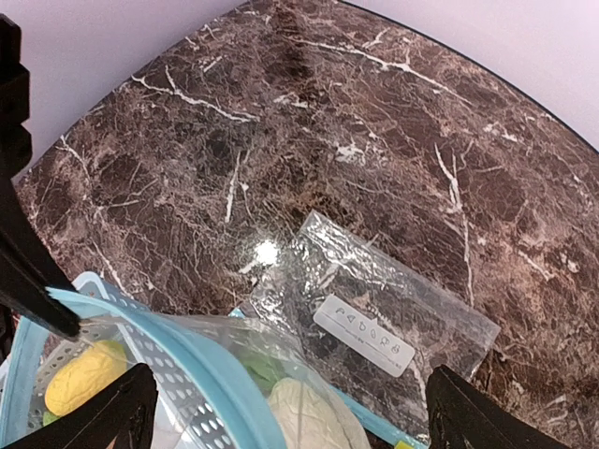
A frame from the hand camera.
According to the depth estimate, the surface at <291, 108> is 36 centimetres from the camera.
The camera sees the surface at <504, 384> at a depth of 20 centimetres.
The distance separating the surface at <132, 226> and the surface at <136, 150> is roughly 12 centimetres.
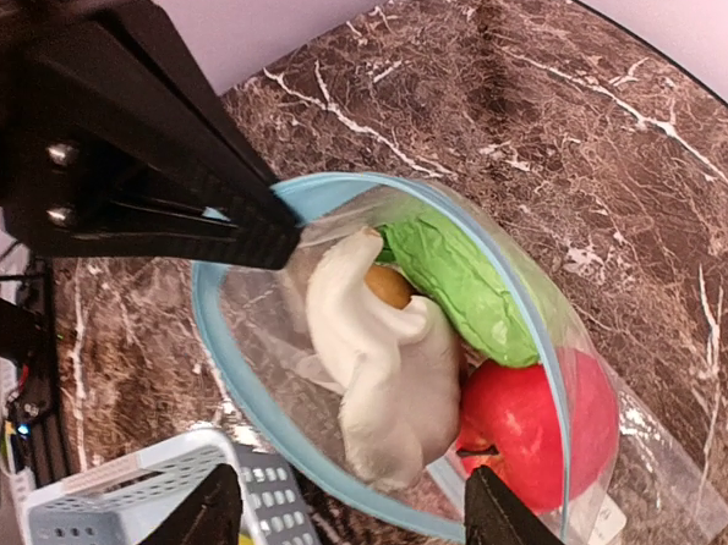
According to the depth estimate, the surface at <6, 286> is 44 centimetres from the camera.
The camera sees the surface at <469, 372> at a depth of 18 centimetres.
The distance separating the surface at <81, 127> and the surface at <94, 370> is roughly 35 centimetres.
